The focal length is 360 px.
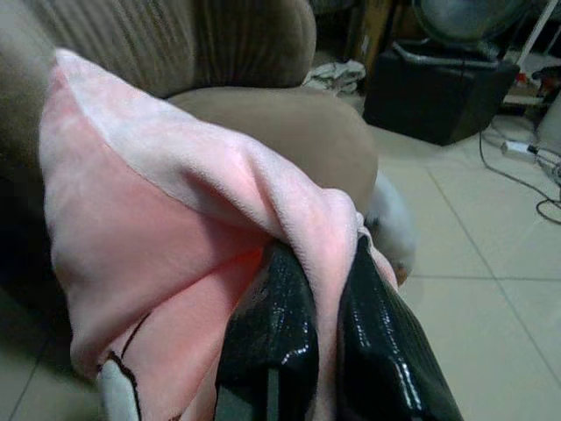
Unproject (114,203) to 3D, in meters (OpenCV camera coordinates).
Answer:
(-0.061, -0.003, 0.133)

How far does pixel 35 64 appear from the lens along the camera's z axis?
1.447 feet

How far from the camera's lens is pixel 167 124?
0.147 m

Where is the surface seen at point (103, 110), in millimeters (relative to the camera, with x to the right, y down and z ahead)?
(-86, -49, 175)

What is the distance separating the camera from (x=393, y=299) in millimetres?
66

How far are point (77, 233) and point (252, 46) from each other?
33.55 inches

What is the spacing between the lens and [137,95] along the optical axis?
0.686ft

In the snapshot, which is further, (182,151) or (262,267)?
(182,151)

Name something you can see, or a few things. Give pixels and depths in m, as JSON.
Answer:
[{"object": "pillow", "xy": [167, 238], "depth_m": 0.121}]

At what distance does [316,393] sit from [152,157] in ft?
0.308

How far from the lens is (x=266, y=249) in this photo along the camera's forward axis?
0.081 meters

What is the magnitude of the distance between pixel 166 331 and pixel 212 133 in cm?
6.9

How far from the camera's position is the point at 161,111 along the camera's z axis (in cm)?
18.1

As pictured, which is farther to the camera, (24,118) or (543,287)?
(543,287)

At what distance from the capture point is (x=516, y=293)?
39.25 inches

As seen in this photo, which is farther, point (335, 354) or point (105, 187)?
point (105, 187)

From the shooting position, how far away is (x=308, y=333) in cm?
6.2

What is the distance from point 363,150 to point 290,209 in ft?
2.306
